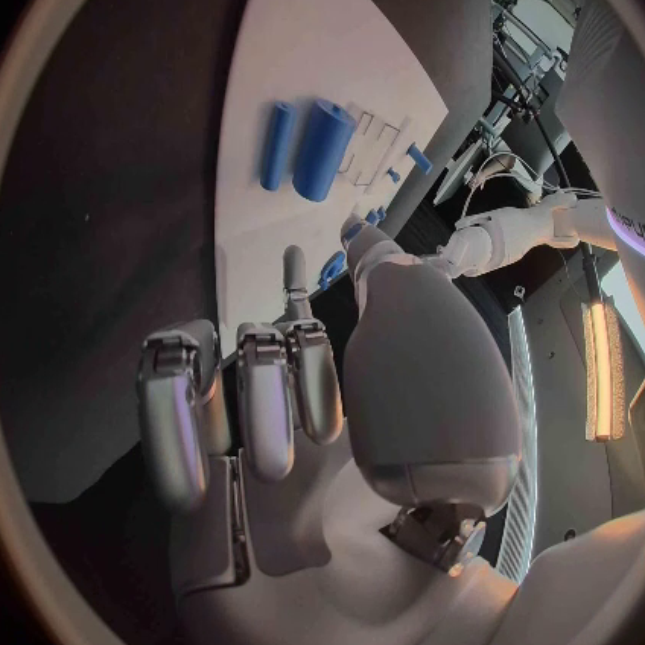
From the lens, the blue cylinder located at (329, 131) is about 117 millimeters away.
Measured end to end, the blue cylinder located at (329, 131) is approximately 60 millimeters.
